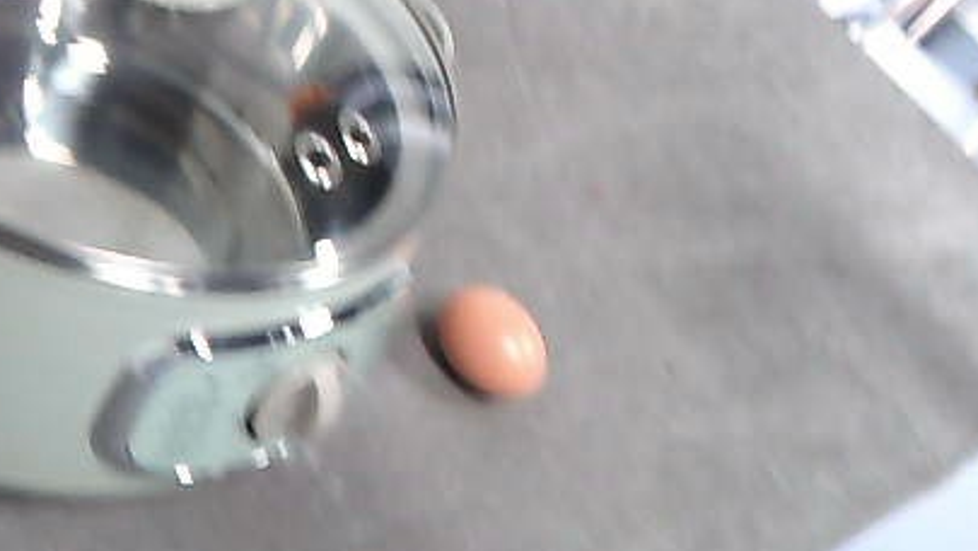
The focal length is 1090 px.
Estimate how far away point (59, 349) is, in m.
0.311
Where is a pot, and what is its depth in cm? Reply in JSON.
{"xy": [61, 182], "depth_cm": 47.6}
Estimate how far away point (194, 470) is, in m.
0.370
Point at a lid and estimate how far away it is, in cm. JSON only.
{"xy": [54, 49], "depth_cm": 44.4}
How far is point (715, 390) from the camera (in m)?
0.613
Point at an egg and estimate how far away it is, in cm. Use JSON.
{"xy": [489, 334], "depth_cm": 52.0}
